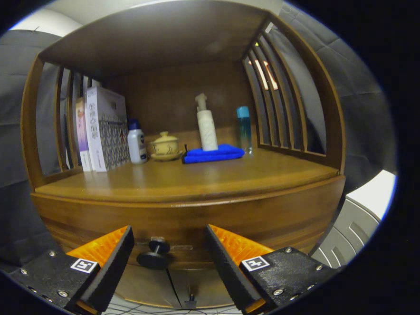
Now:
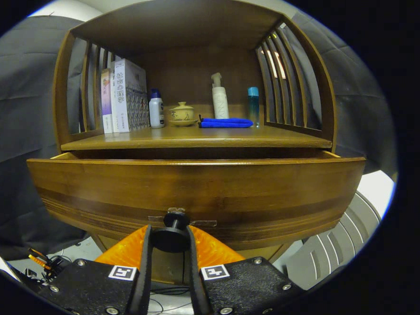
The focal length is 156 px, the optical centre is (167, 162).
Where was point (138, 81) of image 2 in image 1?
[114, 110]
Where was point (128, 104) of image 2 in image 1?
[104, 140]
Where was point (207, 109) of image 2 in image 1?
[194, 136]
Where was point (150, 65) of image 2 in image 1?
[130, 90]
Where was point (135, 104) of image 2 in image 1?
[113, 139]
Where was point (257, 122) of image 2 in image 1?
[249, 147]
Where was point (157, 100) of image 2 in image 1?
[135, 133]
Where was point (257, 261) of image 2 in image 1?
on the gripper
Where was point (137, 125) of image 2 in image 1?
[116, 161]
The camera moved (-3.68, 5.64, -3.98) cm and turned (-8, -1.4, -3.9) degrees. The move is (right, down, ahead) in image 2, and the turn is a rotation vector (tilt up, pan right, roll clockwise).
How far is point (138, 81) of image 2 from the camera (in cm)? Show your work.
Same point in image 1: (114, 110)
Lens distortion: too large to triangulate
Estimated depth: about 43.3 cm
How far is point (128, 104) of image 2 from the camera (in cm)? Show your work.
Same point in image 1: (104, 140)
Lens distortion: too large to triangulate
Estimated depth: about 39.1 cm
